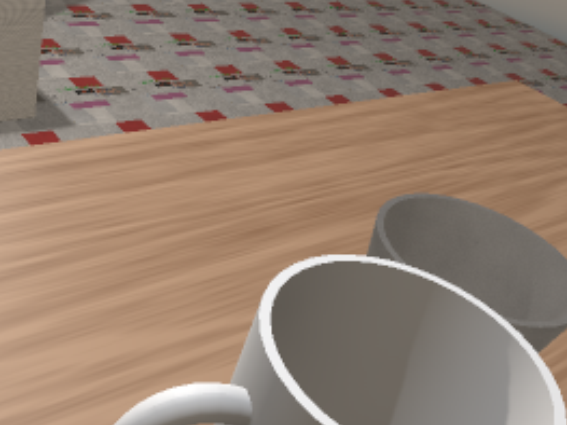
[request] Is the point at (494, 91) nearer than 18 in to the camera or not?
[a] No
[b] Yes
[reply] [a] No
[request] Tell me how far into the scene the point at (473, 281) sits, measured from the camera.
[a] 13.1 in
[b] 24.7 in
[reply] [a] 13.1 in
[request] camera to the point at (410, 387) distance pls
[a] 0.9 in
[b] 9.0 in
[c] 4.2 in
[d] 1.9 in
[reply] [b] 9.0 in
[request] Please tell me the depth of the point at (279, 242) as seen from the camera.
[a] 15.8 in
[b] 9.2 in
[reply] [a] 15.8 in
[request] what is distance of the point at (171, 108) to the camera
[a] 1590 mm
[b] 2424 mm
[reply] [b] 2424 mm
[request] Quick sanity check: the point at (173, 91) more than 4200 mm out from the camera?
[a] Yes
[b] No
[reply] [b] No
